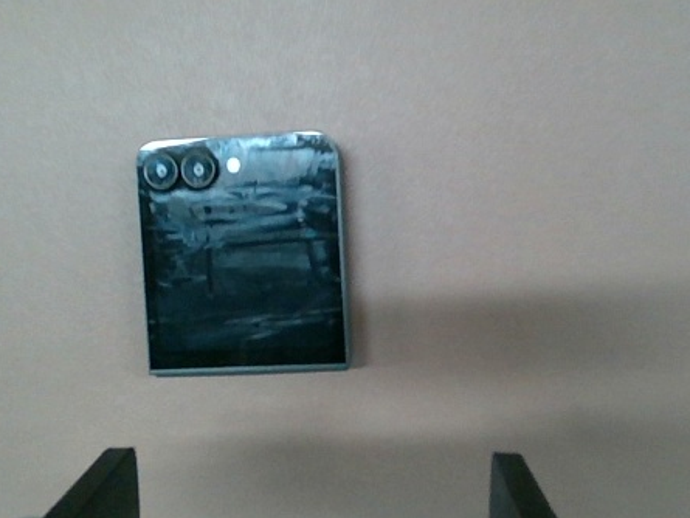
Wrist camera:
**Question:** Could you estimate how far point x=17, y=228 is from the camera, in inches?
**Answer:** 9.4 inches.

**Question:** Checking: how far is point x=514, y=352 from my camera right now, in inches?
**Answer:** 8.9 inches or so.

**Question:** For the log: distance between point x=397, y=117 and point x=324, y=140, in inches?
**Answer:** Around 1.2 inches, point to point.

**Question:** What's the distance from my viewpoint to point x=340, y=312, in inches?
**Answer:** Estimated at 8.5 inches.

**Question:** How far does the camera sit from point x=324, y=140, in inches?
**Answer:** Roughly 8.4 inches from the viewpoint.

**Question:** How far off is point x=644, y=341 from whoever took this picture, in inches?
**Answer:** It's about 8.7 inches away.

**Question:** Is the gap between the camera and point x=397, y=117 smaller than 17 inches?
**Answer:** Yep.

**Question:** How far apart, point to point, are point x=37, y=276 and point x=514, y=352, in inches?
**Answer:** Just about 7.4 inches.

